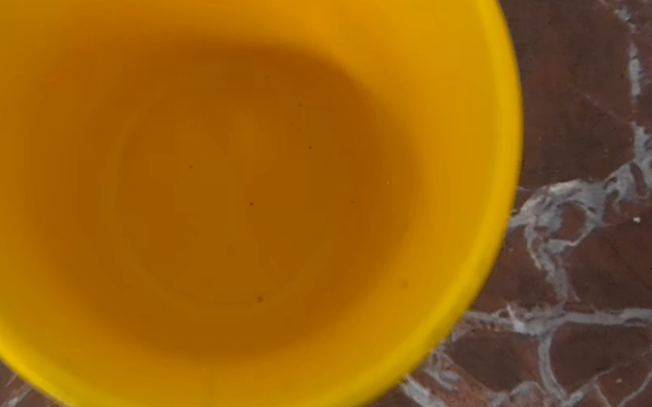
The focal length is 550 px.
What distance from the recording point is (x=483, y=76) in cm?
7.8

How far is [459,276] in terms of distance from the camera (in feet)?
0.237

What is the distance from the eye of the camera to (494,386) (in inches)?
8.20

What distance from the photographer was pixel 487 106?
78 millimetres

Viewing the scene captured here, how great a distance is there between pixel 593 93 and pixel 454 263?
0.183m

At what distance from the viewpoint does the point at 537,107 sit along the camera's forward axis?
226 mm

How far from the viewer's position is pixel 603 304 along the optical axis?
0.217 meters

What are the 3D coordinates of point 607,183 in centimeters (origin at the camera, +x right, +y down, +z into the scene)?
(10.0, -0.9, 22.4)

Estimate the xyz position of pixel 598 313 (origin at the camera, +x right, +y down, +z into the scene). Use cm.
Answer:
(9.0, 3.3, 21.6)

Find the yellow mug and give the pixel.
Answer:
(215,121)

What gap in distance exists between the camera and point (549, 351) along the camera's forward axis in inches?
8.35

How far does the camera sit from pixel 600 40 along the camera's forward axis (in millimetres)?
233

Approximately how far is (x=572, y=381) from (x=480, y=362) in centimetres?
3.0
